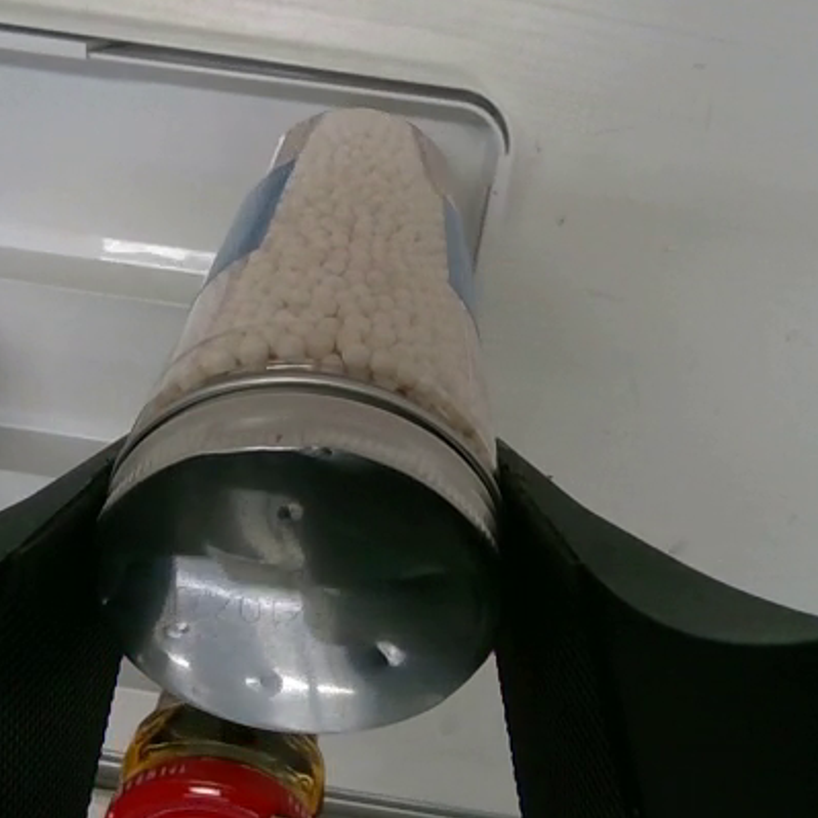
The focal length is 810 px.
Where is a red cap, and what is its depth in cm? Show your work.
Position in the image: (191, 800)
Endpoints: (115, 799), (296, 799)
Apparent size = 296 - 115 = 181 px
True size ≈ 5.3 cm
Distance from the camera = focal length · true size / apparent size = 810 · 5.3 / 181 = 23.7 cm
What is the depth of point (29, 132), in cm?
29.0
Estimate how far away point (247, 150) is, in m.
0.29
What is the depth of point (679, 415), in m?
0.32
